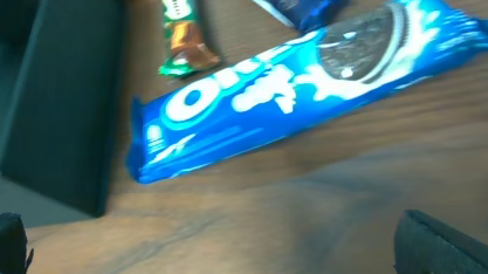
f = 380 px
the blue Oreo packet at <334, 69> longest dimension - 17.4 cm
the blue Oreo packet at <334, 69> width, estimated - 4.3 cm
